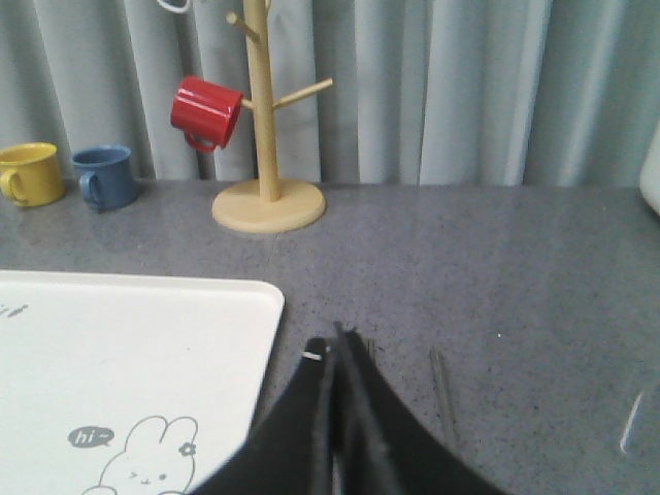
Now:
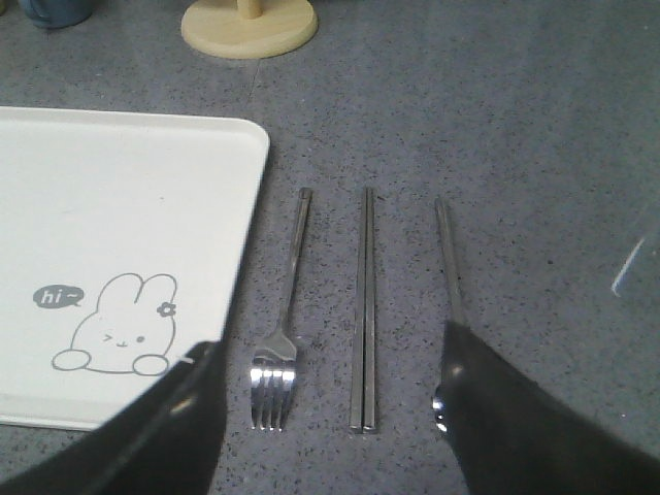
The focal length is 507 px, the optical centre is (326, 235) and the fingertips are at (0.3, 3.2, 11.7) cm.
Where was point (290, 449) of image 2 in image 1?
out of view
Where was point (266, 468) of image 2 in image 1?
out of view
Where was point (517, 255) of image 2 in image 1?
[505, 400]
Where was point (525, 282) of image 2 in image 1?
[514, 425]
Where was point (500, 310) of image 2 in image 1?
[493, 452]
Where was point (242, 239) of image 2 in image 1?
[258, 385]
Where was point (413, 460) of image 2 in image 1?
out of view
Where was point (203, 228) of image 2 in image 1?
[223, 375]
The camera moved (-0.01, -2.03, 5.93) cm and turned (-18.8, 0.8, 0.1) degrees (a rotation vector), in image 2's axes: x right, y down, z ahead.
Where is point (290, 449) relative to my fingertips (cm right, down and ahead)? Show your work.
In image 1: out of view, so can't triangulate
Estimated depth ≈ 26.6 cm
Right of the camera = (x - centre x) × depth / focal length = (290 - 326) × 26.6 / 507 = -1.9 cm
Down from the camera = (y - centre y) × depth / focal length = (449 - 235) × 26.6 / 507 = 11.2 cm
Offset = (right, down, depth) - fingertips = (-1.9, 11.2, 26.6) - (0.3, 3.2, 11.7) = (-2.2, 8.0, 14.9) cm
Between the fingers? no
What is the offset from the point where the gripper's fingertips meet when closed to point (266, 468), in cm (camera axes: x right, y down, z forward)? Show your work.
In image 1: out of view, so can't triangulate
Estimated depth ≈ 26.0 cm
Right of the camera = (x - centre x) × depth / focal length = (266 - 326) × 26.0 / 507 = -3.1 cm
Down from the camera = (y - centre y) × depth / focal length = (468 - 235) × 26.0 / 507 = 11.9 cm
Offset = (right, down, depth) - fingertips = (-3.1, 11.9, 26.0) - (0.3, 3.2, 11.7) = (-3.4, 8.7, 14.3) cm
Between the fingers? no
